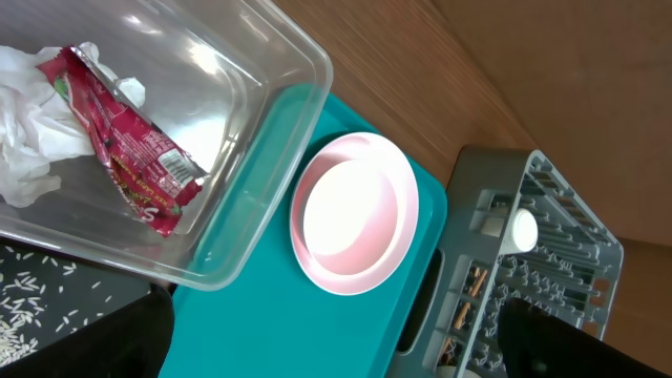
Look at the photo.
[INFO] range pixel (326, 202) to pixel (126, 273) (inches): 7.8
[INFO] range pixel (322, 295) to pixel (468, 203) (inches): 9.6
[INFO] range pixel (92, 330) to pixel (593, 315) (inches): 36.4
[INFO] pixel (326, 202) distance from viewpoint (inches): 15.0
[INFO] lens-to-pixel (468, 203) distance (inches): 19.0
